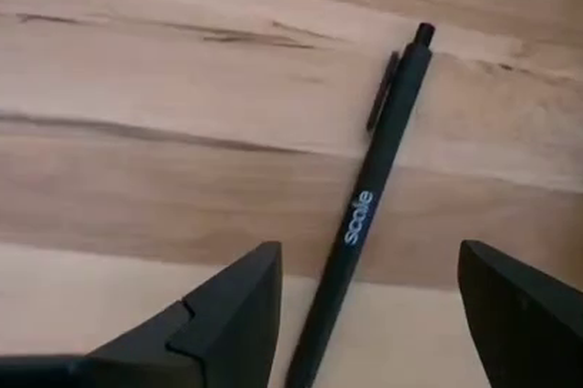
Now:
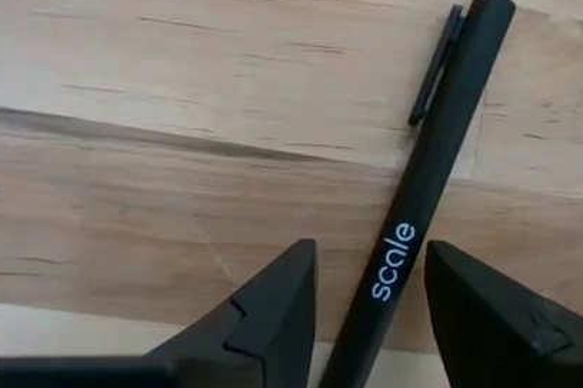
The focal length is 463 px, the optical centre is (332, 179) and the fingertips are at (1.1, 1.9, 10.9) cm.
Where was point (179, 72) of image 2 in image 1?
[214, 96]
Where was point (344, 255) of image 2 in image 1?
[325, 215]
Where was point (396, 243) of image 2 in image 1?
[360, 205]
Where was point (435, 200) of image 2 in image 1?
[384, 178]
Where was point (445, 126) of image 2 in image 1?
[389, 131]
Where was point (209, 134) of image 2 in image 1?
[234, 137]
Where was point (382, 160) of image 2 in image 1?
[348, 153]
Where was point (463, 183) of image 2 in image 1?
[403, 166]
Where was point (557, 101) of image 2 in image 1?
[464, 112]
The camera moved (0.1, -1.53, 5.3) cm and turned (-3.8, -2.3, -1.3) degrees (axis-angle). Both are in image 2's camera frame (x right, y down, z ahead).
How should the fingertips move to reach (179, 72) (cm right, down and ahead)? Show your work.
Same point in image 1: (214, 96)
Lens distortion: small
Without the rotation = (214, 96) rotated by (3.8, 2.3, 1.3) degrees = (234, 62)
Disparity in x = 234 - 179 = 55 px
Pixels from centre = 234 - 332 = -98 px
Depth = (focal length * move right - pixels from centre * move ahead) / disparity = (463 * 0.1 - (-98) * 5.3) / 55 = (46.3 - (-519.4)) / 55 = 565.7 / 55 = 10.3 cm
Right of the camera = (x - centre x) * depth / focal length = (179 - 332) * 10.3 / 463 = -3.4 cm
Down from the camera = (y - centre y) * depth / focal length = (72 - 179) * 10.3 / 463 = -2.4 cm
From the fingertips = (right, down, depth) - fingertips = (-3.4, -2.4, 10.3) - (1.1, 1.9, 10.9) = (-4.5, -4.3, -0.6) cm
Between the fingers? no
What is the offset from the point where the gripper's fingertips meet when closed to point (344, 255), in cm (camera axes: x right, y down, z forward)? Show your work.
Same point in image 1: (325, 215)
Lens distortion: small
Without the rotation = (325, 215) rotated by (3.8, 2.3, 1.3) degrees = (343, 184)
Disparity in y = 184 - 255 = -71 px
Pixels from centre = 184 - 179 = 5 px
Depth = (focal length * move down - pixels from centre * move ahead) / disparity = (463 * (-1.53) - 5 * 5.3) / (-71) = (-708.39 - 26.5) / (-71) = -734.89 / (-71) = 10.4 cm
Right of the camera = (x - centre x) * depth / focal length = (344 - 332) * 10.4 / 463 = 0.3 cm
Down from the camera = (y - centre y) * depth / focal length = (255 - 179) * 10.4 / 463 = 1.7 cm
From the fingertips = (right, down, depth) - fingertips = (0.3, 1.7, 10.4) - (1.1, 1.9, 10.9) = (-0.8, -0.2, -0.5) cm
Between the fingers? yes
